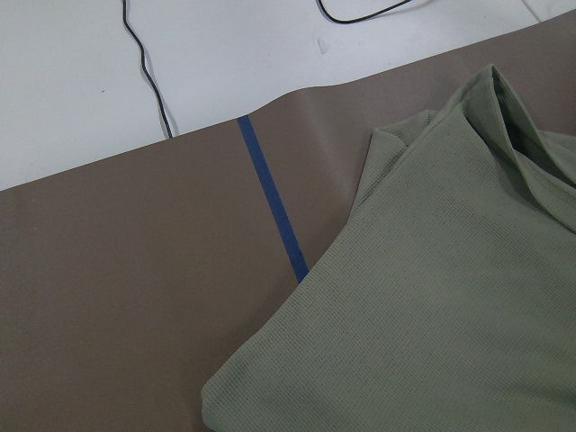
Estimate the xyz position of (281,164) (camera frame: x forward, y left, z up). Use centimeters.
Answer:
(34.0, 0.6, 4.4)

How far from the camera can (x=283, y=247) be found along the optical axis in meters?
0.314

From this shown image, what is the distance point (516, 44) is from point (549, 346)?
267mm

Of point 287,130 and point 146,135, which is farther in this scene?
point 146,135

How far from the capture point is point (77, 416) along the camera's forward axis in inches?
10.77

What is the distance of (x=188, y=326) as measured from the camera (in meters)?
0.294

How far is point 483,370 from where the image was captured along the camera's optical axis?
27.5cm

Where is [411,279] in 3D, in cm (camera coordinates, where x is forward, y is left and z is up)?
(30.0, -8.8, -4.4)

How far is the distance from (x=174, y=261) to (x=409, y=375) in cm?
18.4

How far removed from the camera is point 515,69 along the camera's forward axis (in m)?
0.372

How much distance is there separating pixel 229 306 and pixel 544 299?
0.724 ft

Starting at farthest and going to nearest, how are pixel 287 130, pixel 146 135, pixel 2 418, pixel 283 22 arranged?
pixel 283 22, pixel 146 135, pixel 287 130, pixel 2 418

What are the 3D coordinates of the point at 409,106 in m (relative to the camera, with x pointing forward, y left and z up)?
(0.360, -0.104, 0.096)

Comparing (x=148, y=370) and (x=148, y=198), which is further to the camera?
(x=148, y=198)

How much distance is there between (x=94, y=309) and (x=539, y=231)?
332 millimetres

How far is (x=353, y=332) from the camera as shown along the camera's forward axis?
0.287m

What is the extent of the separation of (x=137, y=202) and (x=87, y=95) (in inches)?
9.80

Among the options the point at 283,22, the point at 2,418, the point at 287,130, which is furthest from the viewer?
the point at 283,22

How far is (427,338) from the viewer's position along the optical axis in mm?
284

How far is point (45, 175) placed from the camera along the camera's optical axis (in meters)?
0.460

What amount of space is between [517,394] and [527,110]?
231mm

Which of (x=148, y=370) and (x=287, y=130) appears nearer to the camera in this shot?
(x=148, y=370)

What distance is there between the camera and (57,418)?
27.3 cm
